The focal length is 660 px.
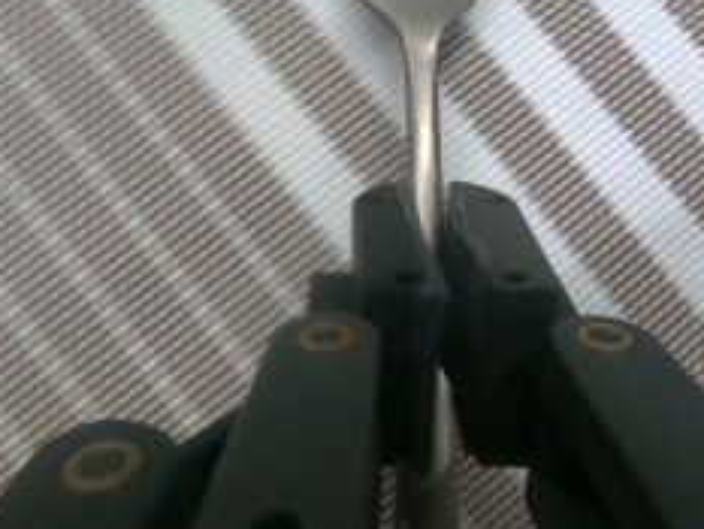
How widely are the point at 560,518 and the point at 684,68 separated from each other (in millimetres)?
90

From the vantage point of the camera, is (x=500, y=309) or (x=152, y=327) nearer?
(x=500, y=309)

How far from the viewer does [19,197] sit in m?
0.115

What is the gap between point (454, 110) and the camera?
0.120 m

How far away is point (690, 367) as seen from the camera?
0.373 ft

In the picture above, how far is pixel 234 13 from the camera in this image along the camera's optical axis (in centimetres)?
12.1

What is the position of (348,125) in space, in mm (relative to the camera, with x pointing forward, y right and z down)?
(119, 0, -25)

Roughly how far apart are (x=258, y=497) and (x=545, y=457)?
4.1 centimetres

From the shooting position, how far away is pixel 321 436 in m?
0.063

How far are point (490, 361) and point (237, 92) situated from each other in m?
0.068

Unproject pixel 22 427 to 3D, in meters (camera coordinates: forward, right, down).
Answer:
(0.109, -0.054, 0.027)

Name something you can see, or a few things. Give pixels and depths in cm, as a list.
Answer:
- metal fork [427, 122]: 11.1 cm

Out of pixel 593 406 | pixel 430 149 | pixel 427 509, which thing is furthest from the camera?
pixel 430 149

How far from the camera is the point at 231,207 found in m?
0.116

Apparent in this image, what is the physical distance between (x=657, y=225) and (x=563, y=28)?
1.60 inches

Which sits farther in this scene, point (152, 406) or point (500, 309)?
point (152, 406)

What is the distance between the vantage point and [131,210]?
115 millimetres

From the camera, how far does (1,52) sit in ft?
0.389
